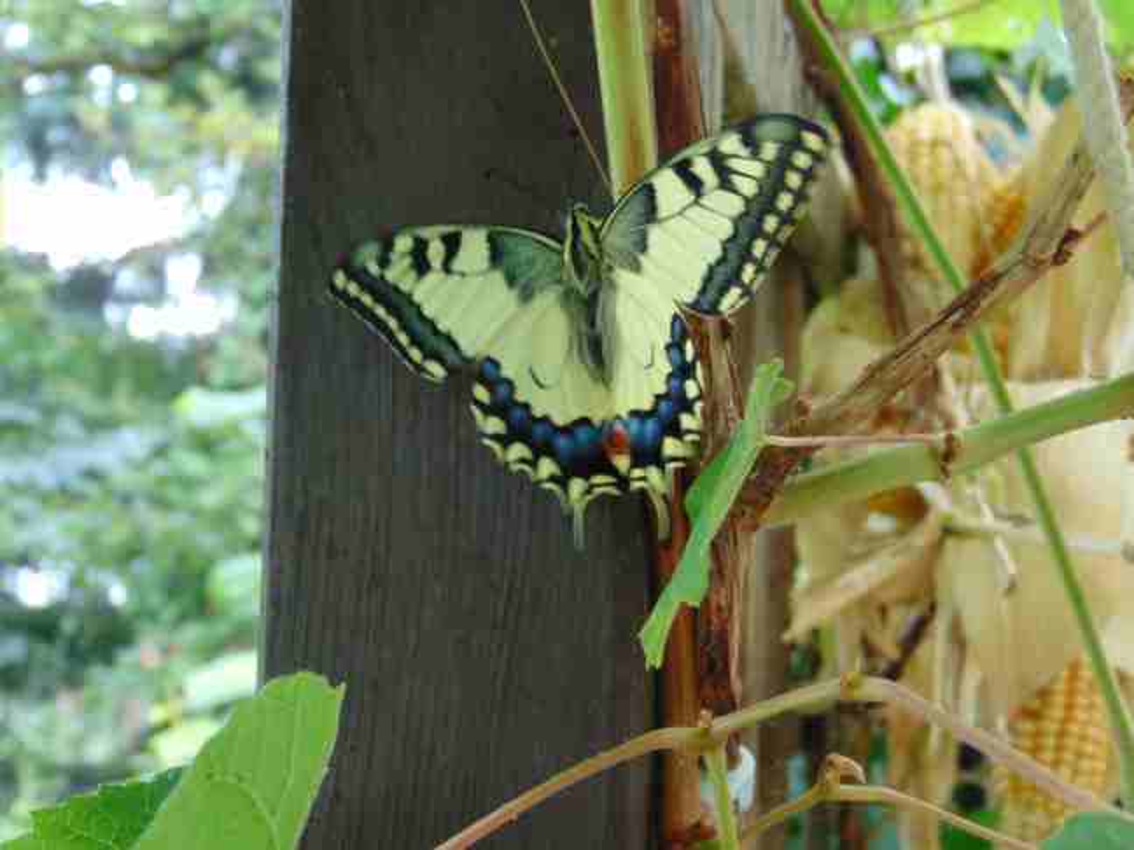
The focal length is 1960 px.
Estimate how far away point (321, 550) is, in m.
0.300
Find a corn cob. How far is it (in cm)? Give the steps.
Position in the image: (944, 182)
Edges: (931, 305), (935, 104)
Span in pixels = sqrt((935 - 931)^2 + (305 - 104)^2) = 201 px
Physical span ≈ 5.1 cm
Distance from the camera = focal length * physical span / span in pixels = 1960 * 5.1 / 201 = 49.7 cm
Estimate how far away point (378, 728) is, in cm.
30.1
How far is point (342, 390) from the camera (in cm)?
30.1
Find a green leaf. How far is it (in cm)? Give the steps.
Position in the image: (713, 511)
Edges: (646, 661), (776, 361)
Span in pixels = sqrt((776 - 646)^2 + (661 - 361)^2) = 327 px
Physical span ≈ 4.3 cm
Distance from the camera = focal length * physical span / span in pixels = 1960 * 4.3 / 327 = 25.8 cm
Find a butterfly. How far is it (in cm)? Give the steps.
Position in the image: (592, 310)
Edges: (427, 380), (826, 149)
Span in pixels = sqrt((826 - 427)^2 + (380 - 149)^2) = 461 px
Physical span ≈ 6.9 cm
Distance from the camera = focal length * physical span / span in pixels = 1960 * 6.9 / 461 = 29.3 cm
